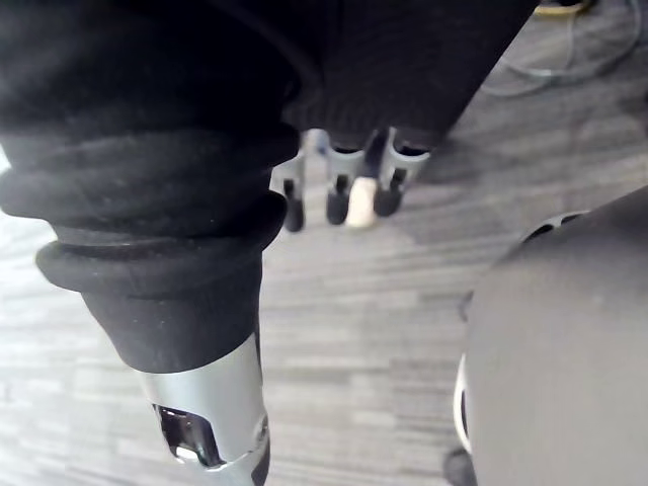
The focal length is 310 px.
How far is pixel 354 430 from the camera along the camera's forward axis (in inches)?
22.15

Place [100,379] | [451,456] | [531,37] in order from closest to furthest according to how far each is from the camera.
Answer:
[451,456], [531,37], [100,379]

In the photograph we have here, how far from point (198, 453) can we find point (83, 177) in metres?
0.07

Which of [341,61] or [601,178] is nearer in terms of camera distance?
[341,61]

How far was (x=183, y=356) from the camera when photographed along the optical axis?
0.06 metres

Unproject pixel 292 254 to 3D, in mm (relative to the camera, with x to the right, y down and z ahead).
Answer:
(-53, 0, 680)

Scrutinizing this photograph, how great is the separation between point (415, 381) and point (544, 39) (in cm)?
68.1

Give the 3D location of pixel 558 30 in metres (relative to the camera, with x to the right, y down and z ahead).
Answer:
(0.456, -0.420, 0.562)

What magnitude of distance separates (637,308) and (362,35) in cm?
14.1

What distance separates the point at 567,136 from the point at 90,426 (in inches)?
54.13

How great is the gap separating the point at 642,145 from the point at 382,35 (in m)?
0.67

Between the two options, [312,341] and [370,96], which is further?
[312,341]

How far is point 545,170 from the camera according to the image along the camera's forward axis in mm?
531

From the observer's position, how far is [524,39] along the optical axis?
588mm

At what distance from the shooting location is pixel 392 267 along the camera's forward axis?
581 millimetres

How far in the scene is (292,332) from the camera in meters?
0.65

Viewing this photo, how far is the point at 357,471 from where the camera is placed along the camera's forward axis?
550 mm

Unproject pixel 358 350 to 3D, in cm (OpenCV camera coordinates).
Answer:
(8.2, 18.4, 58.2)

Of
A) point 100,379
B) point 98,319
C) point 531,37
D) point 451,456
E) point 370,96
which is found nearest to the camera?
point 98,319

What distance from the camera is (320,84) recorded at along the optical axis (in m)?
0.07

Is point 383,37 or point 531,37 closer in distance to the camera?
point 383,37

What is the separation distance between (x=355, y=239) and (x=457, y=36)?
559 mm

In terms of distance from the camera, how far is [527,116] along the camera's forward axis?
0.56m
